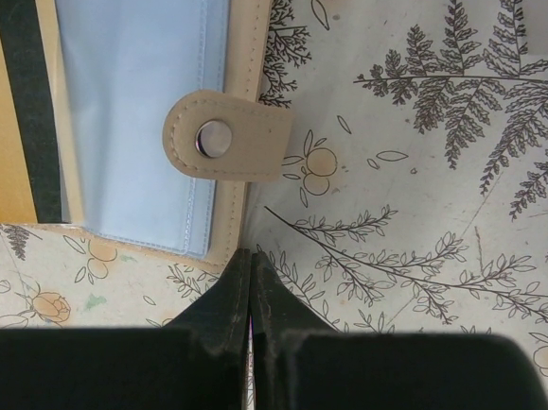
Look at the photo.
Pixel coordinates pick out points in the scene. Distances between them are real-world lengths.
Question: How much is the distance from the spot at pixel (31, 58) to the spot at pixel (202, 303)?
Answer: ~10.1 cm

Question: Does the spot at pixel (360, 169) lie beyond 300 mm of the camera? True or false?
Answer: false

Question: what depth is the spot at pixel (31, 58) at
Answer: ~12.9 cm

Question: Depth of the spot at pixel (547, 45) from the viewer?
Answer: ~10.8 cm

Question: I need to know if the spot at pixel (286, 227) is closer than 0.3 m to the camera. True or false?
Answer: true

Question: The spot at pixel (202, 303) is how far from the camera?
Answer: ~9.2 cm

